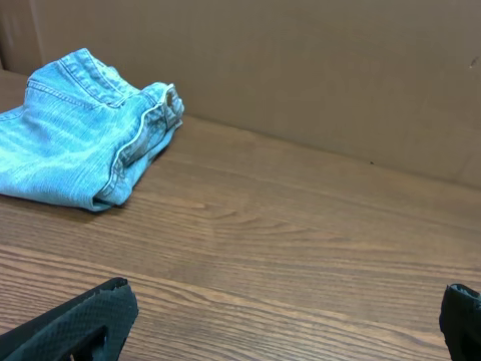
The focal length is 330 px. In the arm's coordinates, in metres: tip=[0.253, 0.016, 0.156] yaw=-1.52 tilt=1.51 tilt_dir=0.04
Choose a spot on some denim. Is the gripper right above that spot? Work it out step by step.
Denim: pixel (63, 151)
Going straight down, the gripper lands: below the picture
Offset right in the picture ≈ -0.227 m
Offset up in the picture ≈ 0.264 m
Picture right, in the arm's axes = (cos(yaw), sin(yaw)) = (cos(-1.52), sin(-1.52)) = (0.051, -0.999)
Picture up, in the arm's axes = (-sin(yaw), cos(yaw)) = (0.999, 0.051)
Move = offset right × picture right + offset up × picture up = -0.227 × (0.051, -0.999) + 0.264 × (0.999, 0.051) = (0.252, 0.240) m
Goal = tip + move = (0.253, 0.016) + (0.252, 0.240) = (0.505, 0.256) m
Length of the move = √(0.252² + 0.240²) = 0.348 m
Lined up (within 0.02 m)? 0.348 ≥ 0.02, so no
